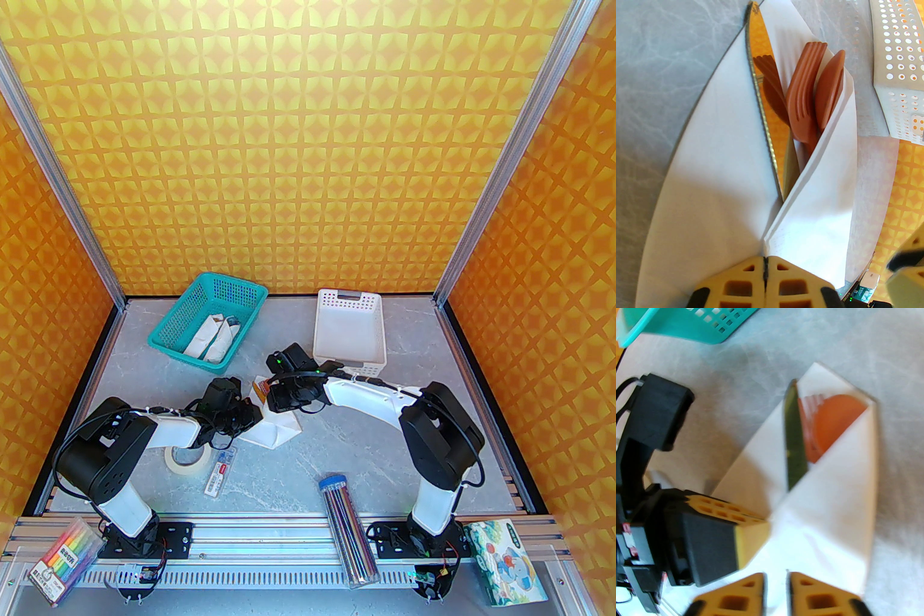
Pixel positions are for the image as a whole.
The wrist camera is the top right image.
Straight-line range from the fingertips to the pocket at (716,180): 5 centimeters.
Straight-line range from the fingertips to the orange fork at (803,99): 8 centimeters.
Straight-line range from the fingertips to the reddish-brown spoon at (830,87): 9 centimeters.
